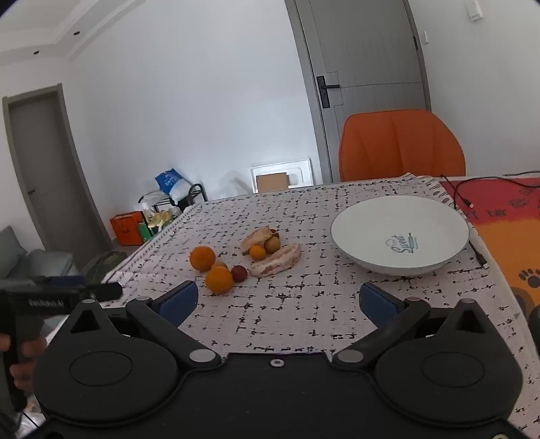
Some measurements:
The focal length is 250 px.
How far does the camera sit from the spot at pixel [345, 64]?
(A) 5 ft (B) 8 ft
A
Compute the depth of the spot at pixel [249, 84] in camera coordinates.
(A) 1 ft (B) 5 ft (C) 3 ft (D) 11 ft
B
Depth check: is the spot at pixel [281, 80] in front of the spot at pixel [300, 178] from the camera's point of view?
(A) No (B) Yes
B
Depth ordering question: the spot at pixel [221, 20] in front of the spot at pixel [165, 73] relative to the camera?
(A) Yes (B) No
A
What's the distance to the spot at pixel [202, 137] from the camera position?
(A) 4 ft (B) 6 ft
B
